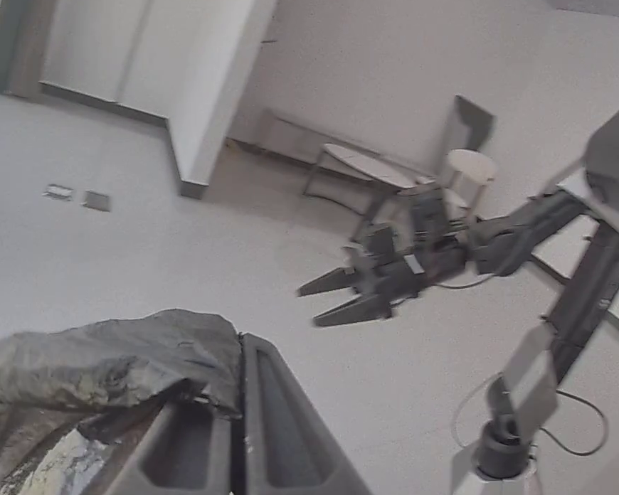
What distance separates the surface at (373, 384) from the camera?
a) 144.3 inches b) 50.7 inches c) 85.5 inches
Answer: b
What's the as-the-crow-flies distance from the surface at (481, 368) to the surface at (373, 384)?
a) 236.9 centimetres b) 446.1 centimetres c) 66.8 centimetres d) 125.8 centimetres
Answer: c
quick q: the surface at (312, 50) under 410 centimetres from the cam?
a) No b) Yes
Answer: b
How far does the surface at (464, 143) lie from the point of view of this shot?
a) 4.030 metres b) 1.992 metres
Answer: a
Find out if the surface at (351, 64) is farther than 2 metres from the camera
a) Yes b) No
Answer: a
